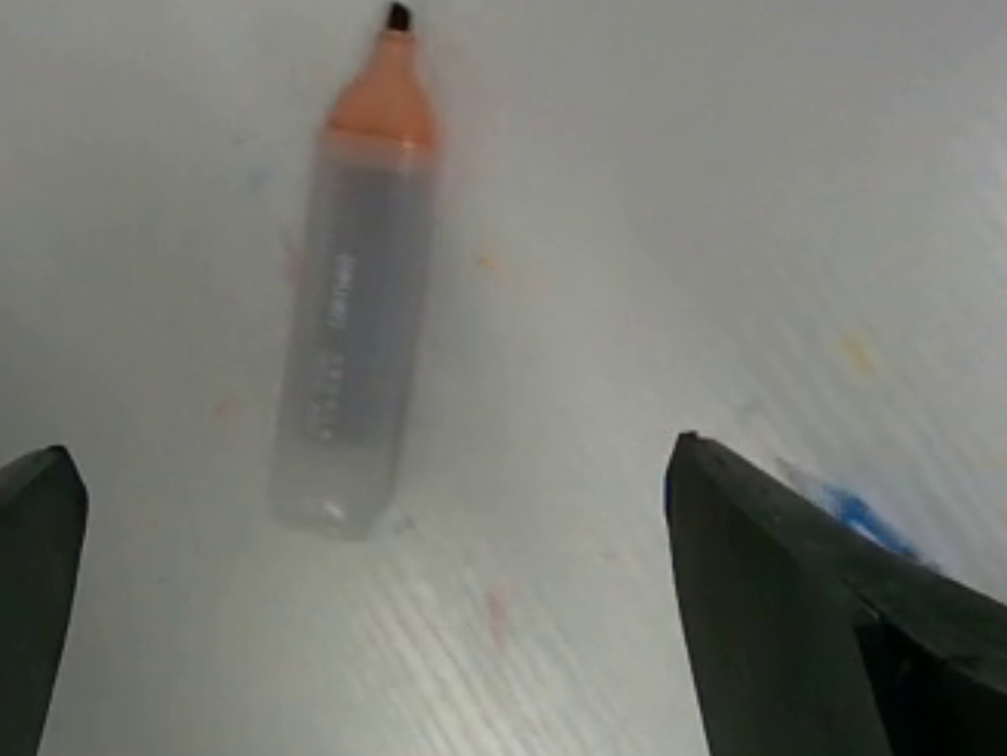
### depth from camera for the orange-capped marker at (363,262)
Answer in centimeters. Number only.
23.7

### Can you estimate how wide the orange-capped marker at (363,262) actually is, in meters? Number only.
0.025

